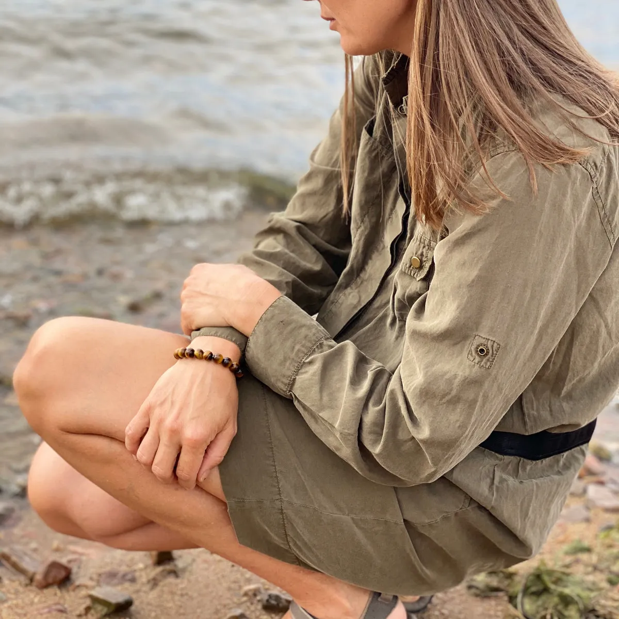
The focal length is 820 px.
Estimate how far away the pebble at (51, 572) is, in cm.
232.0
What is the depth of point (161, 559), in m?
2.41
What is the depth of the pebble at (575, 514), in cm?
268.6
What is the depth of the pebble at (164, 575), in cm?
236.3
